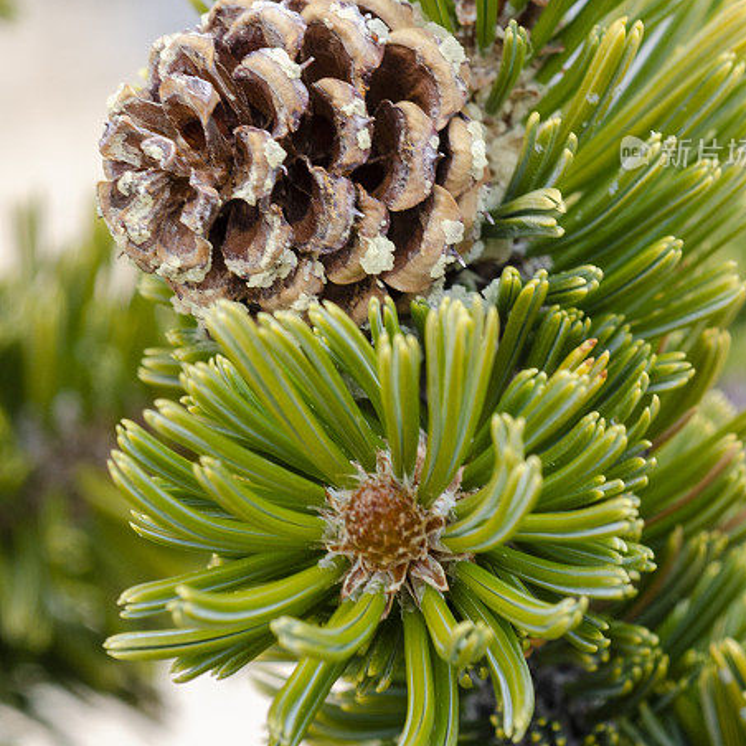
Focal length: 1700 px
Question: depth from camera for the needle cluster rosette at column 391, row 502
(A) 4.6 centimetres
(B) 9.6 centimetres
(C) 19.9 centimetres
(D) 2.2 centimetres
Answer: (C) 19.9 centimetres

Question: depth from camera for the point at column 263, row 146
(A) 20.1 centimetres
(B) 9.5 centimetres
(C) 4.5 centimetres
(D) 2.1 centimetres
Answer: (A) 20.1 centimetres

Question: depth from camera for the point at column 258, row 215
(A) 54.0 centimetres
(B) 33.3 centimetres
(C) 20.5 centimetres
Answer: (C) 20.5 centimetres

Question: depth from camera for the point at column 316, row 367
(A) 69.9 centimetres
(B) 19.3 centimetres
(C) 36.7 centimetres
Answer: (B) 19.3 centimetres

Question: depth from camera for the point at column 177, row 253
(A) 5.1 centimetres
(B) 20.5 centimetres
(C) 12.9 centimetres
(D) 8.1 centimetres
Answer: (B) 20.5 centimetres

